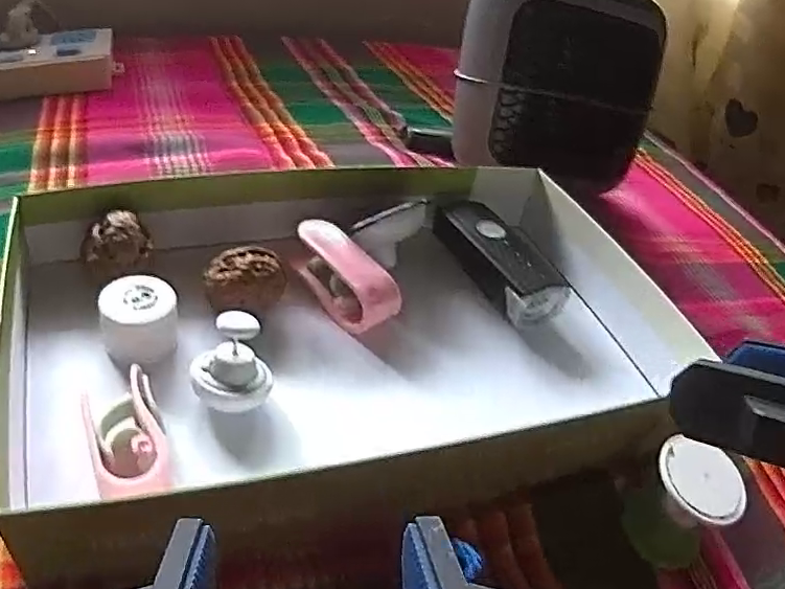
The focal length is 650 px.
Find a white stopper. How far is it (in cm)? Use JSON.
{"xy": [231, 379], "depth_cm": 19.5}
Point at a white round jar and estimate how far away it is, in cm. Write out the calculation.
Location: (137, 316)
Endpoints: (97, 322), (177, 322)
Size in pixels = 177 − 97 = 80 px
True size ≈ 2.7 cm
Depth = focal length × true size / size in pixels = 650 × 2.7 / 80 = 21.9 cm
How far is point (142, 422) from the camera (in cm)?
17.8
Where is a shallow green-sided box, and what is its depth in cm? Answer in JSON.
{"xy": [307, 494], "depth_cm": 15.7}
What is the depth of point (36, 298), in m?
0.233
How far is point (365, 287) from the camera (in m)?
0.228
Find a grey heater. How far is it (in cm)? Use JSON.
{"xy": [557, 70], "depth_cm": 29.1}
